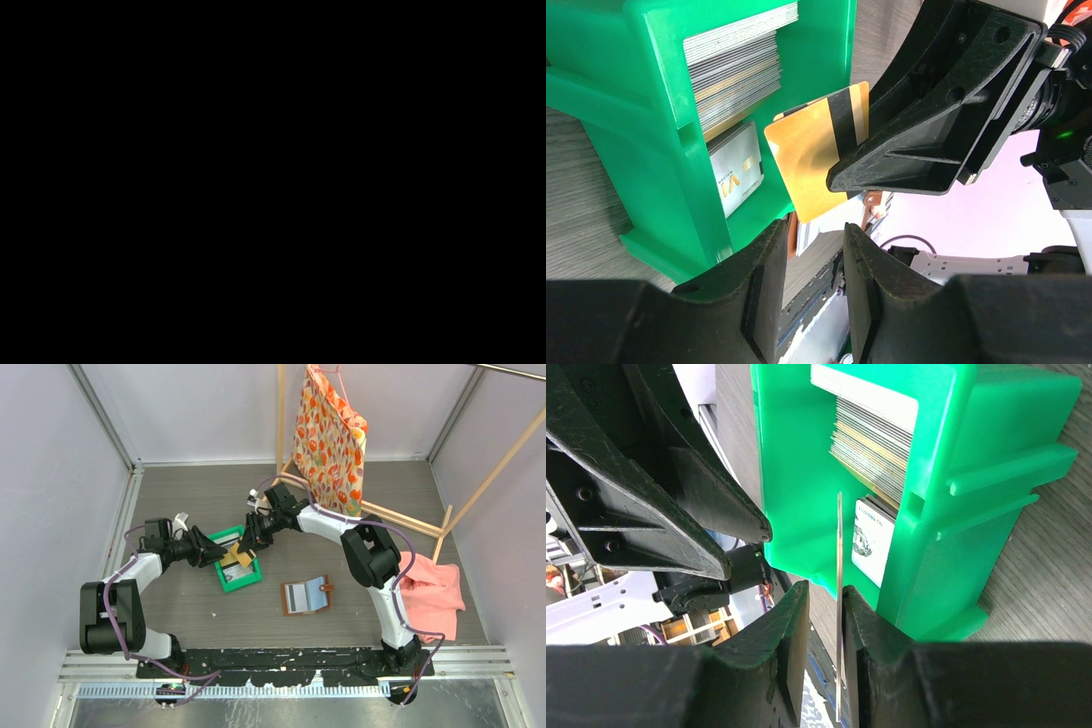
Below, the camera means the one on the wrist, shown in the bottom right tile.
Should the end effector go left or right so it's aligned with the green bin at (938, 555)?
Right.
